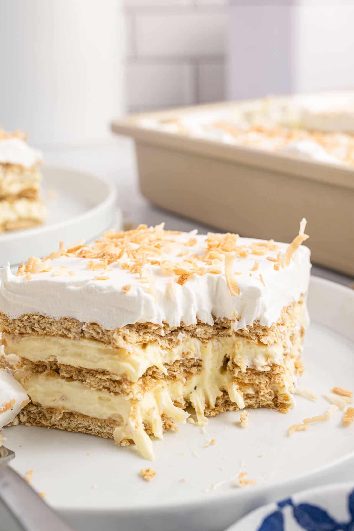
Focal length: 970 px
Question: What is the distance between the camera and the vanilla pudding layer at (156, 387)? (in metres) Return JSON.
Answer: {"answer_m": 0.26}

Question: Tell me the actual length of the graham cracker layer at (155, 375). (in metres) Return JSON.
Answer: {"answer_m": 0.08}

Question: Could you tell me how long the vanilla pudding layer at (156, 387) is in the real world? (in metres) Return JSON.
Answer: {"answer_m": 0.07}

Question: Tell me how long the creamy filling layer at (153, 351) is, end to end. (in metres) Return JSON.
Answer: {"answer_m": 0.08}

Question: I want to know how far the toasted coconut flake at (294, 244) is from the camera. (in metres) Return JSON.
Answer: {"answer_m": 0.28}

